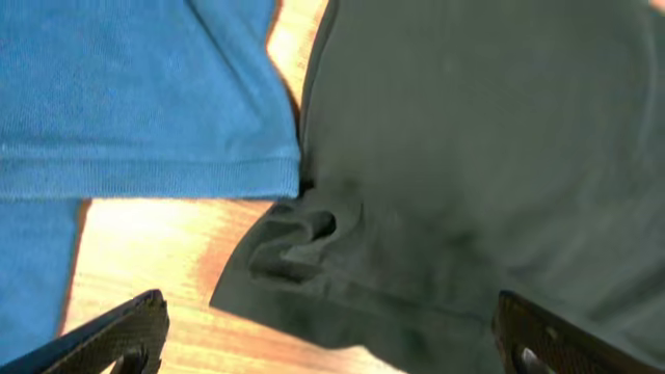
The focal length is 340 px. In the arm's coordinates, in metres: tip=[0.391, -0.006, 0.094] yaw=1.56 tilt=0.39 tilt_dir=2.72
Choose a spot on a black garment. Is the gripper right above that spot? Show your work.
Black garment: at (483, 126)
Where the gripper would land: (301, 227)
Error right in the image: about 0.113 m
Error up in the image: about 0.062 m
Image right, in the arm's axes = (cos(yaw), sin(yaw)) = (cos(1.56), sin(1.56)) = (0.011, 1.000)
Image up, in the arm's axes = (-sin(yaw), cos(yaw)) = (-1.000, 0.011)
Move = error right * image right + error up * image up = 0.113 * (0.011, 1.000) + 0.062 * (-1.000, 0.011) = (-0.061, 0.114) m
Goal = tip + move = (0.391, -0.006) + (-0.061, 0.114) = (0.330, 0.108) m
Distance to move = sqrt((-0.061)^2 + 0.114^2) = 0.129 m
Lined up (within 0.02 m)? 0.129 >= 0.02, so no
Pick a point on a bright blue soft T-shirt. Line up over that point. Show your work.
Bright blue soft T-shirt: at (147, 113)
Where the gripper would land: (301, 227)
Error right in the image: about -0.079 m
Error up in the image: about 0.062 m
Image right, in the arm's axes = (cos(yaw), sin(yaw)) = (cos(1.56), sin(1.56)) = (0.011, 1.000)
Image up, in the arm's axes = (-sin(yaw), cos(yaw)) = (-1.000, 0.011)
Move = error right * image right + error up * image up = -0.079 * (0.011, 1.000) + 0.062 * (-1.000, 0.011) = (-0.063, -0.078) m
Goal = tip + move = (0.391, -0.006) + (-0.063, -0.078) = (0.328, -0.084) m
Distance to move = sqrt((-0.063)^2 + (-0.078)^2) = 0.100 m
Lined up already (within 0.02 m)? 0.100 >= 0.02, so no
